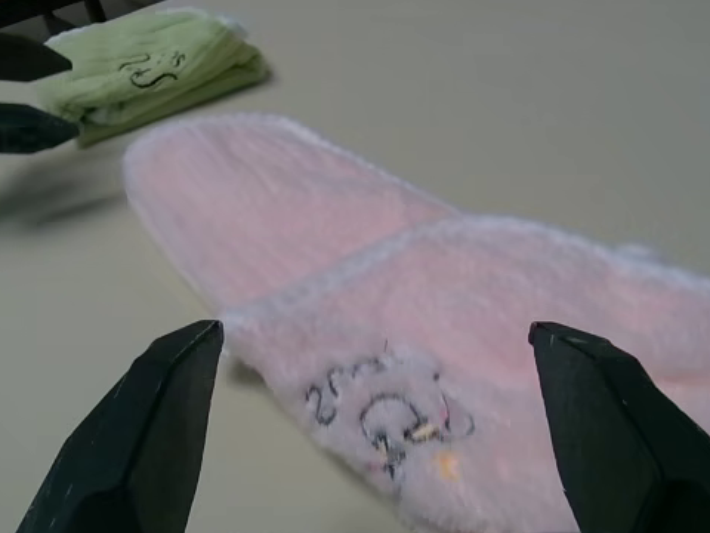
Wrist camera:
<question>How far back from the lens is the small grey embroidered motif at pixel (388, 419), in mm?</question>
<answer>178 mm.</answer>
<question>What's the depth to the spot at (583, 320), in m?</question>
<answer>0.200 m.</answer>
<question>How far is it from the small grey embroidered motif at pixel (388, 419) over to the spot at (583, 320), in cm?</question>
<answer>7.6 cm.</answer>
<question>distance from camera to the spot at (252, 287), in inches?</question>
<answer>10.7 in.</answer>
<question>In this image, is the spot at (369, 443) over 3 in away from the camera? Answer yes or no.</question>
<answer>Yes.</answer>
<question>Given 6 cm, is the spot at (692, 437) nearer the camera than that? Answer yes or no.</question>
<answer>No.</answer>
